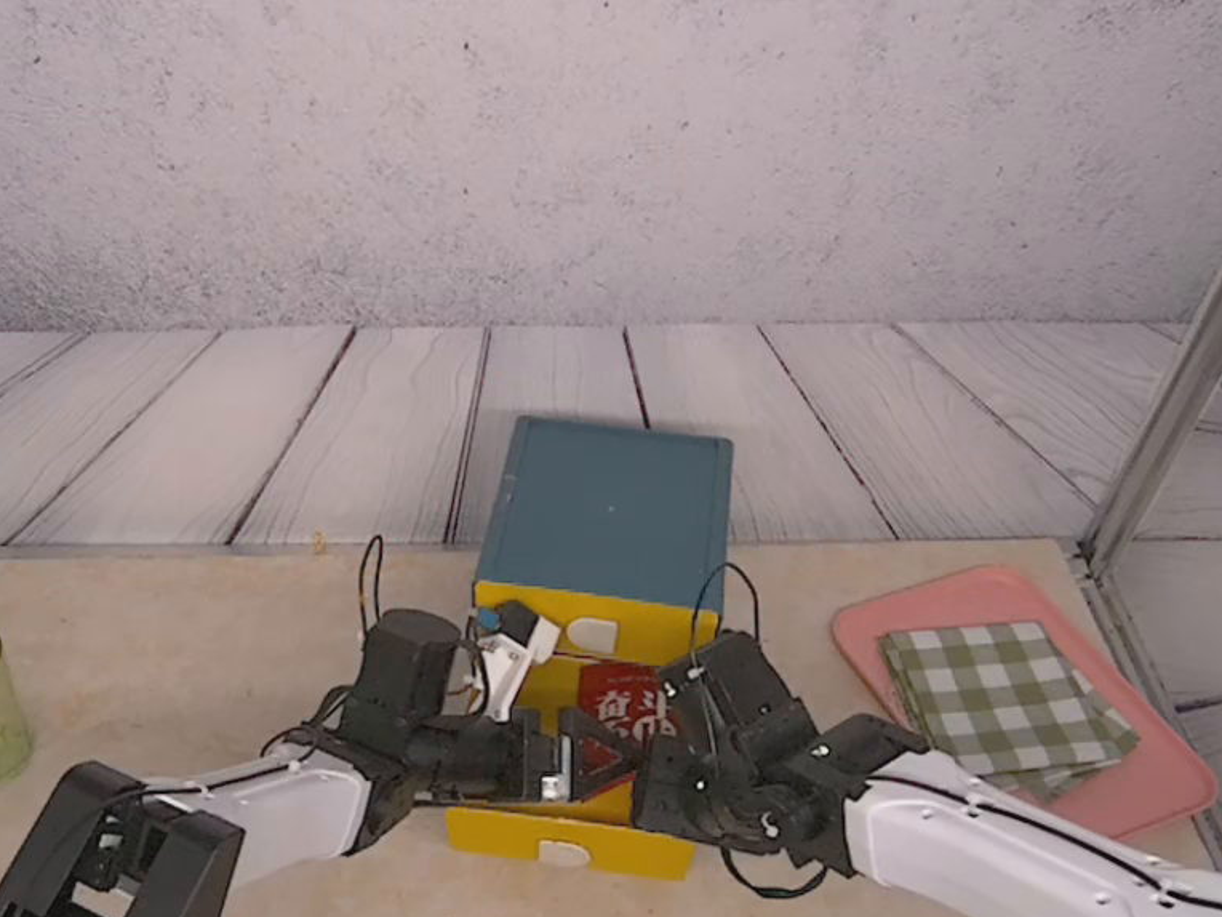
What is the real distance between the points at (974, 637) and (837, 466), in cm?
21.3
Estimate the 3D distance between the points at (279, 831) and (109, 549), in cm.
70.2
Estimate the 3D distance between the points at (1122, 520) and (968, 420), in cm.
20.6
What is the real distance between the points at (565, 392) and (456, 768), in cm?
44.6
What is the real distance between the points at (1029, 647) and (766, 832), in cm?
59.9
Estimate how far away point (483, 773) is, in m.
0.852
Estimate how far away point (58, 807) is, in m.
0.568
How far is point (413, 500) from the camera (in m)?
1.225
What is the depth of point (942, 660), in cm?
112.0
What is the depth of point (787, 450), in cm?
118.6
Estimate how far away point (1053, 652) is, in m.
1.128
